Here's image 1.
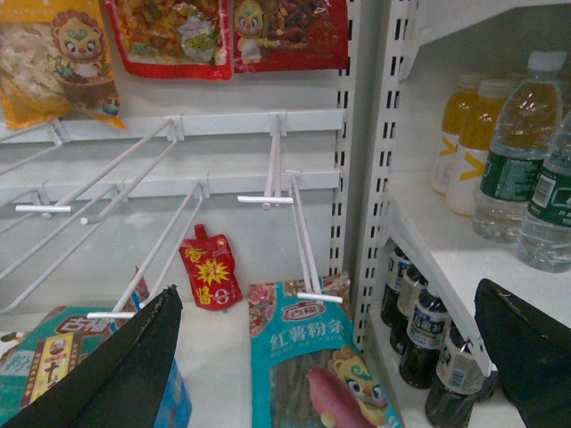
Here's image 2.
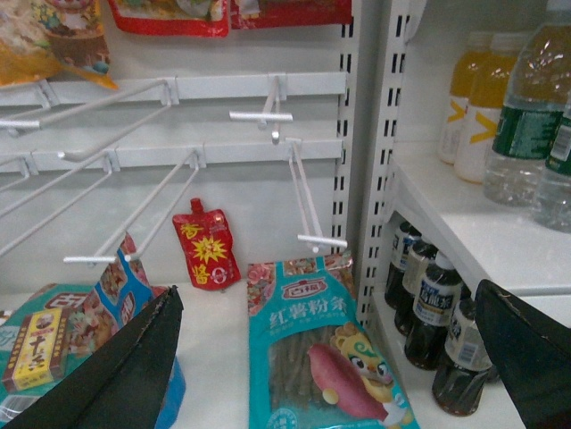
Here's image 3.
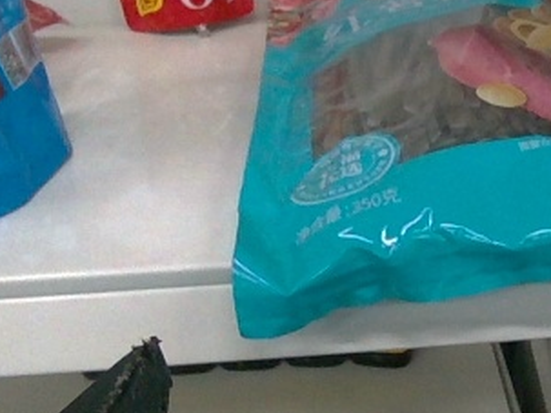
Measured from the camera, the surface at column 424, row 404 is 61.7 centimeters away.
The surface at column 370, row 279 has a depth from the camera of 23.6 centimeters.
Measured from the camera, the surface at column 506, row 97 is 27.7 centimeters away.
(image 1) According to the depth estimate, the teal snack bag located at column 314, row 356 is 54.4 centimeters from the camera.
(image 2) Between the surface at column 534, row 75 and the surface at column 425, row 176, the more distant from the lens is the surface at column 425, row 176.
